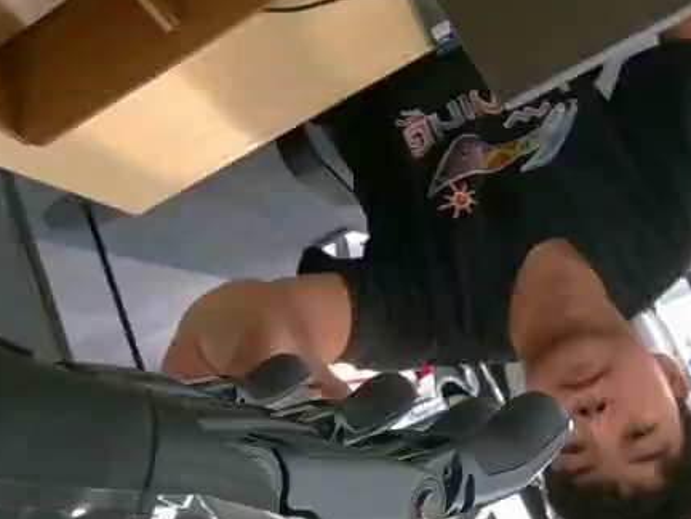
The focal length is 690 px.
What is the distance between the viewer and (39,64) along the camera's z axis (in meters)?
0.340

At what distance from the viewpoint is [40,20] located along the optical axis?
0.343 meters

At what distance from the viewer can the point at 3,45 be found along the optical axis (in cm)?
34.8

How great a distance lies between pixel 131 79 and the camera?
0.322 m

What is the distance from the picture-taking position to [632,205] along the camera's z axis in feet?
2.460

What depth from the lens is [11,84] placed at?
13.53 inches

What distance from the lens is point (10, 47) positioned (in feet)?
1.138
